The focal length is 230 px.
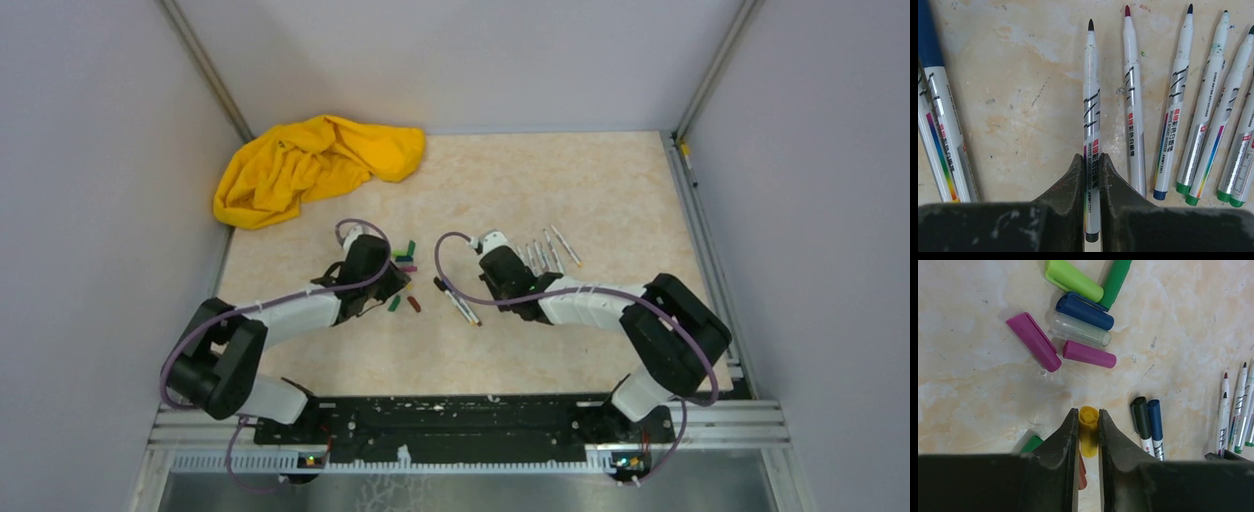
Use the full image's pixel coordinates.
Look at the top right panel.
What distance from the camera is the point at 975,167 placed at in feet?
0.508

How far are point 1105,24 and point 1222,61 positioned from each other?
0.276 ft

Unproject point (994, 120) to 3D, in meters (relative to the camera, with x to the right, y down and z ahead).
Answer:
(-0.059, -0.004, 0.151)

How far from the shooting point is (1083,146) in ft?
0.519

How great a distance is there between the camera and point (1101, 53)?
0.489 feet

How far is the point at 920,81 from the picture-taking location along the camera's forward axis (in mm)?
137

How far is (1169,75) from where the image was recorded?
0.155 meters

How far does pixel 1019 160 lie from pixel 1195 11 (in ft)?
0.515

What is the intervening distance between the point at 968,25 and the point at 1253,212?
0.827 ft

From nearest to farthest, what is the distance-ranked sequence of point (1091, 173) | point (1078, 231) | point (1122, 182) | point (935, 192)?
point (1078, 231) < point (1122, 182) < point (1091, 173) < point (935, 192)

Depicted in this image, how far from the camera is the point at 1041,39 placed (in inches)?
5.71

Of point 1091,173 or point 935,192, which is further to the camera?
point 935,192

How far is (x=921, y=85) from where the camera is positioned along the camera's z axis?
0.138 m

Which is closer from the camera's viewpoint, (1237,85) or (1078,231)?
(1078,231)

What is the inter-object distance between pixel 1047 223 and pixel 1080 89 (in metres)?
0.118

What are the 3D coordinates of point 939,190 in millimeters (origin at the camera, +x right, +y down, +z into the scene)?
(-91, 40, 146)

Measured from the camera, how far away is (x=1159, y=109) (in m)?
0.158
